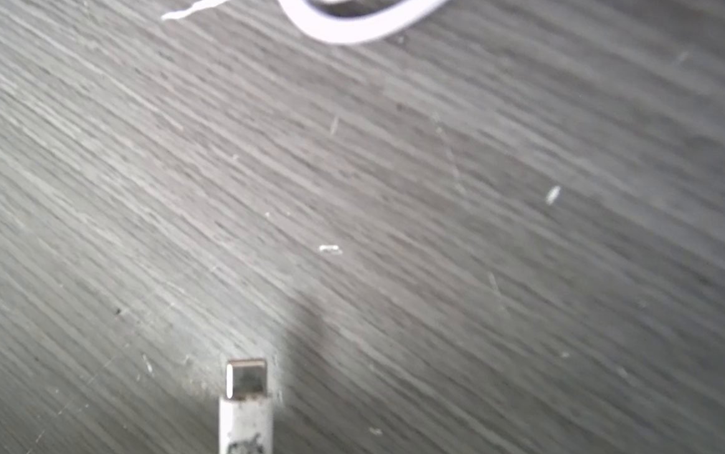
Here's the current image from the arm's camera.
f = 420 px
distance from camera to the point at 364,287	0.094 meters.
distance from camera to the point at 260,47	0.096 meters.
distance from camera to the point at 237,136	0.097 meters.
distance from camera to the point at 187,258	0.099 meters.
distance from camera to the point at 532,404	0.092 meters.
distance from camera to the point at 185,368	0.099 meters.
